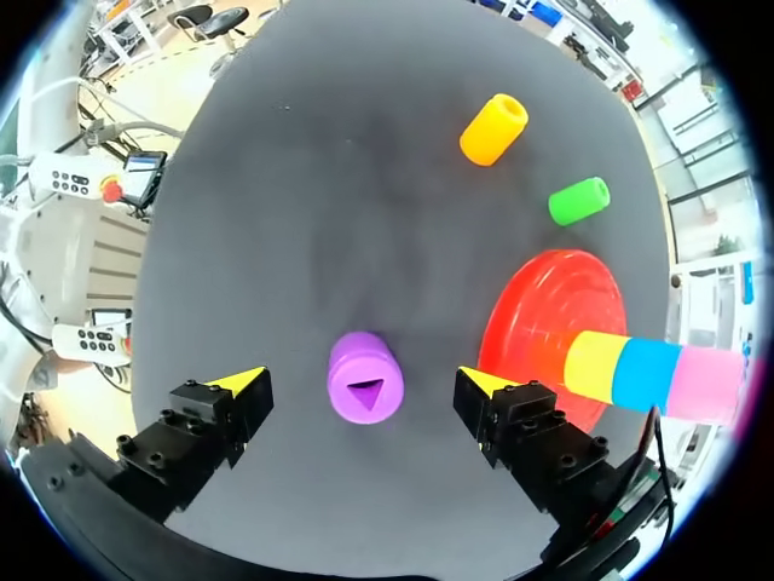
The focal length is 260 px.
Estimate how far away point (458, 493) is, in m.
0.145
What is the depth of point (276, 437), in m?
0.137
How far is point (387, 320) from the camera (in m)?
0.149
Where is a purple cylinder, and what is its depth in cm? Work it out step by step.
Pixel: (364, 372)
Edges: (328, 378), (402, 378)
Size in pixels = 402 - 328 = 74 px
True size ≈ 2.8 cm
Distance = focal length × true size / size in pixels = 260 × 2.8 / 74 = 9.8 cm
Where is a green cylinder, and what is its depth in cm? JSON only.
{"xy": [569, 208], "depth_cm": 14.7}
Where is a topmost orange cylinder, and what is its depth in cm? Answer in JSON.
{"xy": [498, 124], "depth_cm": 12.1}
